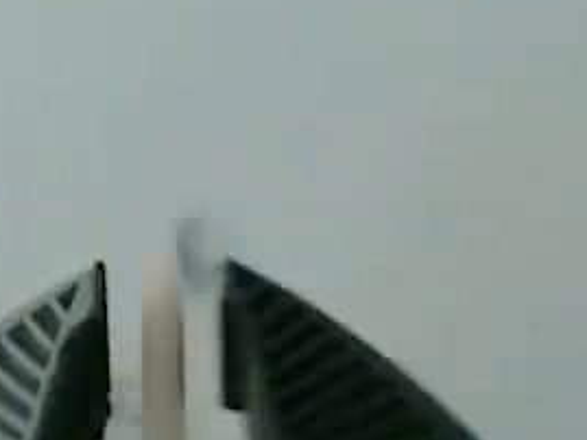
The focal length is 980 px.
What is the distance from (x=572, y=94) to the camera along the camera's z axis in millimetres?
431

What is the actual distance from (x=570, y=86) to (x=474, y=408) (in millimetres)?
154

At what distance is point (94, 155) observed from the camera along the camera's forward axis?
0.384 meters

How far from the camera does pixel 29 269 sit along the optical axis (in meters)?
0.390

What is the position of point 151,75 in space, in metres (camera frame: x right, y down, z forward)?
(-0.055, -0.057, 0.379)

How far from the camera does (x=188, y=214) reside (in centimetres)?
40.1

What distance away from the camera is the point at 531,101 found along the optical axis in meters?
0.427

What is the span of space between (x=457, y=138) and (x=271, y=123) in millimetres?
82

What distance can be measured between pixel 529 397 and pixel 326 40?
0.656 feet

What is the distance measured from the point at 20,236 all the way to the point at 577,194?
24.2cm

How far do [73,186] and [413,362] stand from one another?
174mm

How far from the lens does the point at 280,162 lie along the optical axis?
40.6 centimetres

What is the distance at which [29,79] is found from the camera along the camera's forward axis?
1.203 feet

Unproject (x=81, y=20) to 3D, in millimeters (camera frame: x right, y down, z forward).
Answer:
(-81, -76, 365)

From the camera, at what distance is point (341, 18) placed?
0.393 m

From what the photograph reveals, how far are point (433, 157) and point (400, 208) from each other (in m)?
0.026

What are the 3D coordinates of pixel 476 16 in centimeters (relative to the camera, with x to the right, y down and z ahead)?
(7.6, -8.4, 40.8)

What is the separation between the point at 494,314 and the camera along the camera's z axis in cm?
45.8
